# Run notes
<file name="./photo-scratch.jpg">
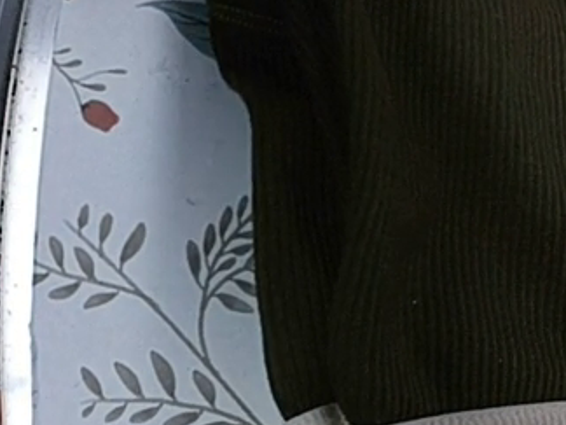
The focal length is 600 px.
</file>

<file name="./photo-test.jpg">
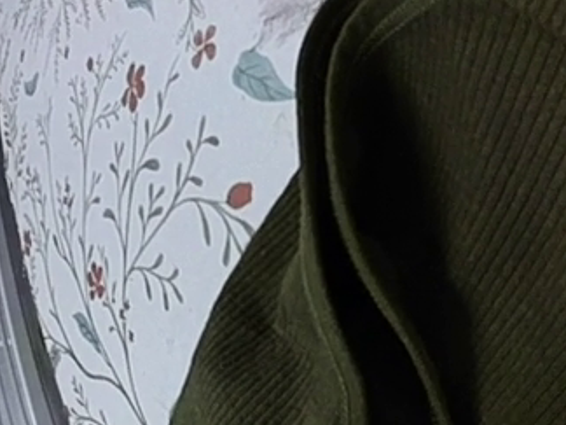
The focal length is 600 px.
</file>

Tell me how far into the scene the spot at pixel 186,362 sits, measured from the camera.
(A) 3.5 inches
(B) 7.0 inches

(B) 7.0 inches

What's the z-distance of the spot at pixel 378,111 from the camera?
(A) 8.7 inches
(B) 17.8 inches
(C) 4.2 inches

(C) 4.2 inches

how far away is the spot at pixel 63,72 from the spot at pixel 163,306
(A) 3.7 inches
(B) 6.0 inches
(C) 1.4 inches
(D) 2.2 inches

(B) 6.0 inches

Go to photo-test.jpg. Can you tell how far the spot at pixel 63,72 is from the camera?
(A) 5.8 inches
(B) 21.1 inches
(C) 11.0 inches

(C) 11.0 inches

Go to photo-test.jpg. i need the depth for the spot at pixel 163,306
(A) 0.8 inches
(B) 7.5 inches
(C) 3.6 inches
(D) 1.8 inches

(B) 7.5 inches

